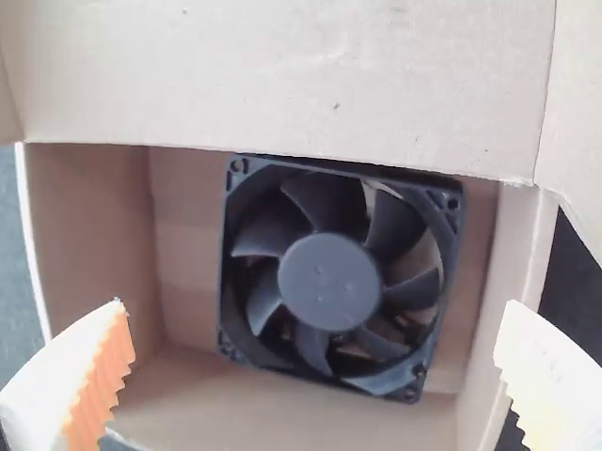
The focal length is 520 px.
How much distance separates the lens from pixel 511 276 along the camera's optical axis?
6.04 inches

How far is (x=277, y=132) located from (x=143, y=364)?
0.516 ft

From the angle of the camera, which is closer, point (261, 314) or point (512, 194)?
point (512, 194)

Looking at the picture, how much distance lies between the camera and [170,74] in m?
0.141

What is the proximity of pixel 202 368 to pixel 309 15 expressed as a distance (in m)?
0.182

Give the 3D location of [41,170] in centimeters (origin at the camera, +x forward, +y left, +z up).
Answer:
(17.5, 10.3, 2.6)

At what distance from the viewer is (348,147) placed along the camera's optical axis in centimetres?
13.5

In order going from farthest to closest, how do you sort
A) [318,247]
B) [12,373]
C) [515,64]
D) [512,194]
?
[12,373]
[318,247]
[512,194]
[515,64]

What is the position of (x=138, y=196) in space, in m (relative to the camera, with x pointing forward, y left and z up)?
(0.243, 0.083, 0.020)

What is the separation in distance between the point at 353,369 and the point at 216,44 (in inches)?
5.96

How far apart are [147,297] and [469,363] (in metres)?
0.164

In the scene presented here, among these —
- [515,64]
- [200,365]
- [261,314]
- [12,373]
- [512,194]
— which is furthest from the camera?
[12,373]

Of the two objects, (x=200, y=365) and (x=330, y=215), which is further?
(x=200, y=365)

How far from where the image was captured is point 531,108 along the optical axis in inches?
4.65

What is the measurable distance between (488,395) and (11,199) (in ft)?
0.967

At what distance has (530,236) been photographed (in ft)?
0.435

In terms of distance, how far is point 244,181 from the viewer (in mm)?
204

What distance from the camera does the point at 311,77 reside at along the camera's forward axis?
13.1cm

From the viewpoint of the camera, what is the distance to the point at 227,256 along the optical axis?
0.220 metres

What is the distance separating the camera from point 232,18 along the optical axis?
13.0 centimetres

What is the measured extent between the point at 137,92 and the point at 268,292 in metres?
0.108

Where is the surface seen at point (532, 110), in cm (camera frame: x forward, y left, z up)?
(11.8, -5.8, 3.3)
